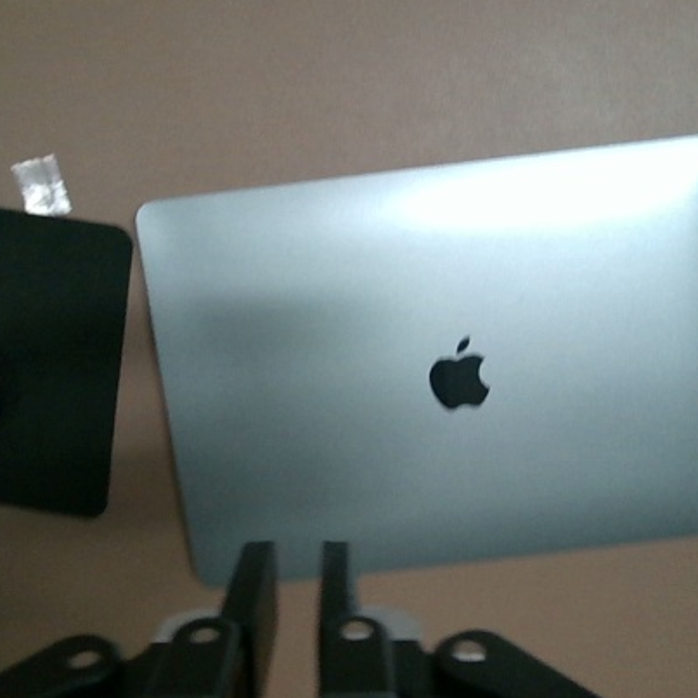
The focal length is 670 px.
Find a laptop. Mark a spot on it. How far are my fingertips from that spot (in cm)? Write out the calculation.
Where the fingertips would meet: at (299, 581), depth ≈ 16.4 cm
Laptop: at (471, 359), depth ≈ 34.8 cm
Ahead = object depth - fingertip depth = 34.8 - 16.4 = 18.4 cm
Right of the fingertips ≈ 7.8 cm
Down from the fingertips ≈ -4.6 cm
Distance = √(ahead² + right² + down²) = √(18.4² + 7.8² + (-4.6)²) = 20.5 cm
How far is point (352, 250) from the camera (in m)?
0.340
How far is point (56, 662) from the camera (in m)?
0.108
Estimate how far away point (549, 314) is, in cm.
34.4
